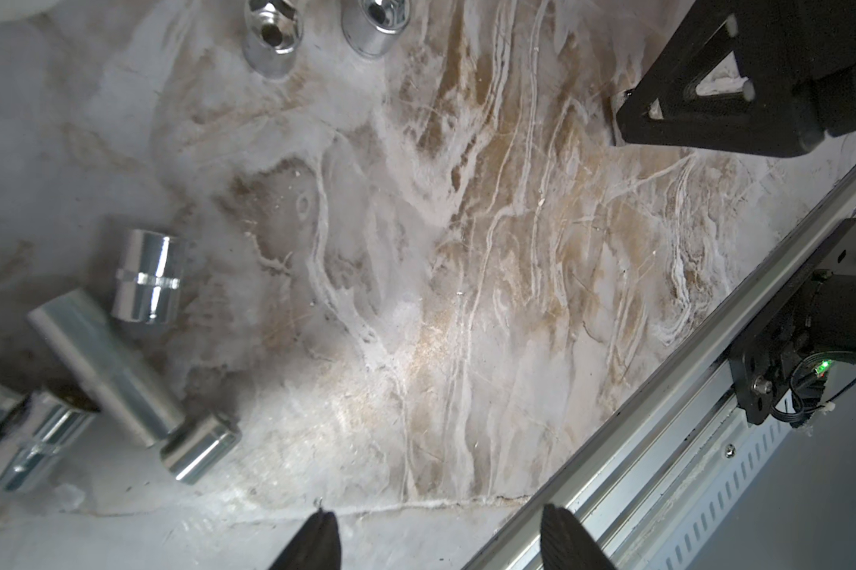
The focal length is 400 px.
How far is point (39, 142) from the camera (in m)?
0.114
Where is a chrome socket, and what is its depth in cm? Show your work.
Position in the image: (272, 37)
Endpoints: (245, 32), (301, 33)
Apparent span = sqrt((301 - 245)^2 + (33 - 32)^2) = 56 px
Physical span ≈ 1.7 cm
Depth = focal length * physical span / apparent span = 400 * 1.7 / 56 = 12.1 cm
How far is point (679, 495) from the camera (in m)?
0.277
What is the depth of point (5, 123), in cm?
11.0
